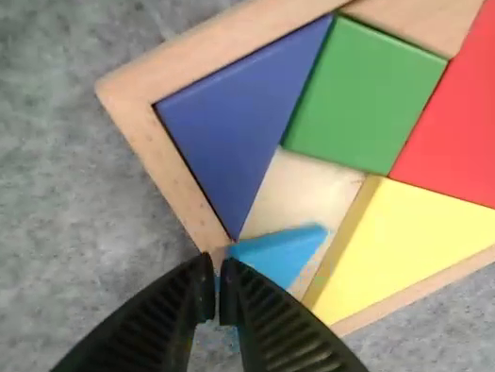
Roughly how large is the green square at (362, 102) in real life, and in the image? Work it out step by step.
Physical size ≈ 3.7 cm
Edges: (337, 161), (391, 38)
Apparent size = √((391 - 337)² + (161 - 38)²) = 134 px
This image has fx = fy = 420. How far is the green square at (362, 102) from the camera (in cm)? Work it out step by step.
Depth = focal length · physical size / apparent size = 420 · 3.7 / 134 = 11.6 cm
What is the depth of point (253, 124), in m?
0.118
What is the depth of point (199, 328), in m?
0.158
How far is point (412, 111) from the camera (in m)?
0.127
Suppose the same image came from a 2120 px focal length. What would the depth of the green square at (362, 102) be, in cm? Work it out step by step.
Depth = focal length · physical size / apparent size = 2120 · 3.7 / 134 = 58.5 cm
